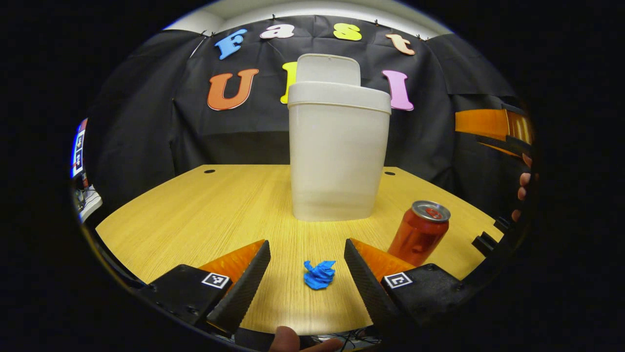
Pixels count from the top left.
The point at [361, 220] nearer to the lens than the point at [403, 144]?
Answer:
yes
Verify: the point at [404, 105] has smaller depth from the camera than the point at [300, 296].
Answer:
no
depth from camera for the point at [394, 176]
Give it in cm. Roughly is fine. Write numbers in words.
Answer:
sixty centimetres
